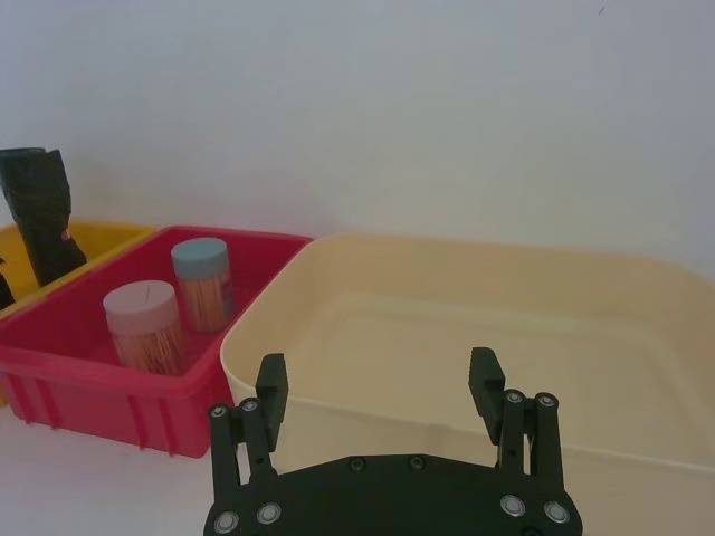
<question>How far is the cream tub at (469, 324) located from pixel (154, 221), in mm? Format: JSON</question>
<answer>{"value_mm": 379}</answer>
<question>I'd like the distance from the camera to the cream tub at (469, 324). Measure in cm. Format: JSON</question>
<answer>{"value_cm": 44.3}</answer>
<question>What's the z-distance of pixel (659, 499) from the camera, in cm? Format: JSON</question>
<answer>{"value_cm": 20.0}</answer>
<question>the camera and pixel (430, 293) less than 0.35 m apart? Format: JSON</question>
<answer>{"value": false}</answer>
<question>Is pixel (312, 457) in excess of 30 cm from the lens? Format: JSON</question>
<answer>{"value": false}</answer>
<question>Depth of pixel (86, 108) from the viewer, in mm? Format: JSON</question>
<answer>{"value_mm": 482}</answer>
